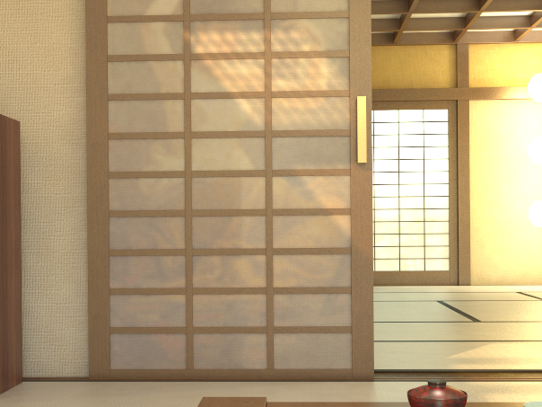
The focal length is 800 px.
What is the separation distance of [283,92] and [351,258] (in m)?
0.82

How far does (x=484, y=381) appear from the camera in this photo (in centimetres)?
354

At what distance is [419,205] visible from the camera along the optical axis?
9.64m

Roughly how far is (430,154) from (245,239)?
20.9 ft

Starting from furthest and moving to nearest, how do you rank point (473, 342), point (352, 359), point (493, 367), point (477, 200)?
point (477, 200) > point (473, 342) > point (493, 367) > point (352, 359)

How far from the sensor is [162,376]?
365 cm

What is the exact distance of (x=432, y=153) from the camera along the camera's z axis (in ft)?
31.7

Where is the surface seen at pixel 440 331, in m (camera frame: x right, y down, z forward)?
(1.12, 0.85, 5.25)

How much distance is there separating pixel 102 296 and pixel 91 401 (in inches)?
24.2

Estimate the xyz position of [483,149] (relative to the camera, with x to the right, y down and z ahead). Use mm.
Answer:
(2551, -645, 9616)

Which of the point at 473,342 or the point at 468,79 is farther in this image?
the point at 468,79

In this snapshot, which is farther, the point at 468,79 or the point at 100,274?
the point at 468,79

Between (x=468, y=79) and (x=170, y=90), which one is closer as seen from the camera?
(x=170, y=90)

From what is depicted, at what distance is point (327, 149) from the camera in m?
3.67

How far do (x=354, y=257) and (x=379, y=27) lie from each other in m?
5.84

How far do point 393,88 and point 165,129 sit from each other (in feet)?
20.9

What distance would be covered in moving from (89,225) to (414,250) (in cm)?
648

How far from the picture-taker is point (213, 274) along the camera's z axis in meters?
3.67

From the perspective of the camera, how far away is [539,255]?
9.55 metres

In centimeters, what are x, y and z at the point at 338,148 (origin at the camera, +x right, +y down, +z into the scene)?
(31, -25, 367)

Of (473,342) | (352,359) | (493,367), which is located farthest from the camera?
(473,342)

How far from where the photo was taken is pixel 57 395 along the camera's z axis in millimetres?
3300

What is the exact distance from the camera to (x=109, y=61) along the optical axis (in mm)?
3717
